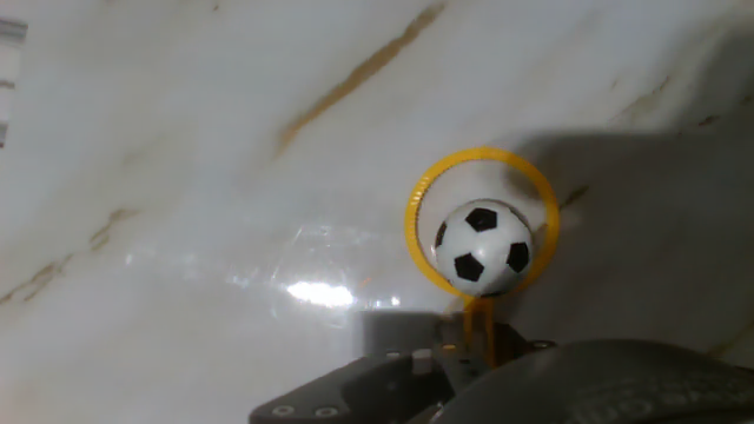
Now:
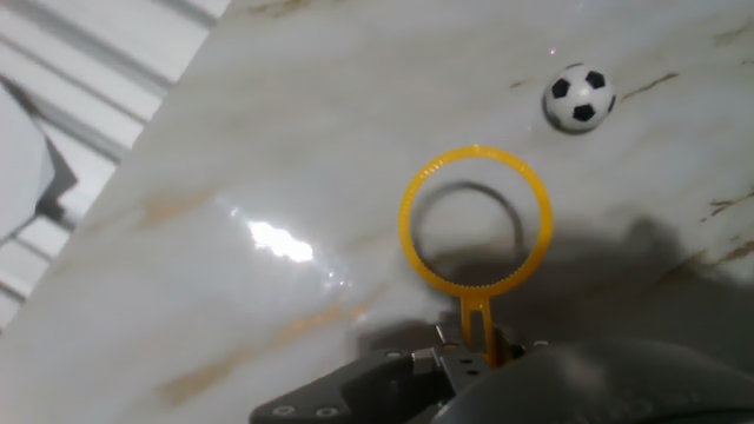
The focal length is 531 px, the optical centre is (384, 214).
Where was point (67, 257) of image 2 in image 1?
out of view
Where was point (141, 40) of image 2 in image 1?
out of view
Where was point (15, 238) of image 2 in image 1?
out of view
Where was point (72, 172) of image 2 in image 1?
out of view
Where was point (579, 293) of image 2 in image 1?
out of view
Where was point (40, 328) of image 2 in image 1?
out of view
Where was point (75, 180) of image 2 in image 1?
out of view
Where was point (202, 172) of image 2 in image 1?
out of view
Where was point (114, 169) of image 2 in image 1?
out of view
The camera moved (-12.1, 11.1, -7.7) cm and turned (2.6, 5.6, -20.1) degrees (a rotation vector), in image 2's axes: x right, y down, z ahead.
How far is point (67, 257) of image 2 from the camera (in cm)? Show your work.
Same point in image 1: out of view, so can't triangulate
Depth by eye: about 28.2 cm
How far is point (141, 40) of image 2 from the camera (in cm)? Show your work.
Same point in image 1: out of view, so can't triangulate
Depth by eye: about 29.7 cm
